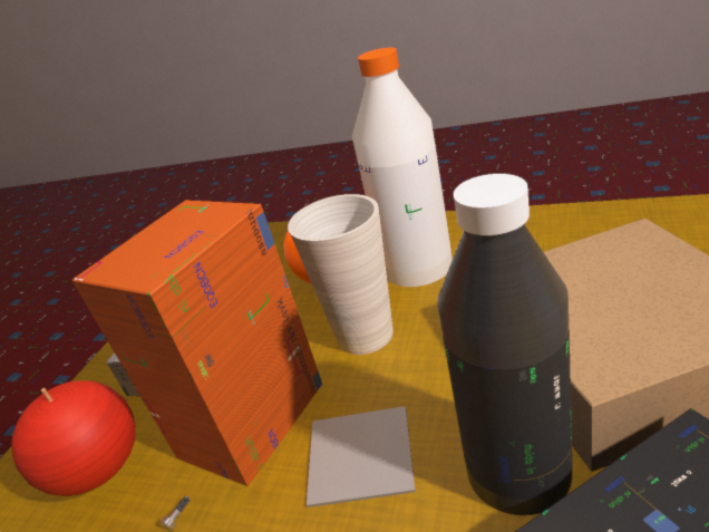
How far does the tile near (x=360, y=457) lie from the point of view of this shot? 14.0 inches.
Is the bottle near (x=401, y=173) nearer to the camera than point (x=75, y=361), or the other way round? The bottle near (x=401, y=173).
What's the z-distance of point (x=185, y=384) from the camera? 12.5 inches.
How much distance separates the camera from the box near (x=207, y=334)? 12.4 inches.
Depth reading at the bolt near (x=174, y=515)? 13.6 inches.
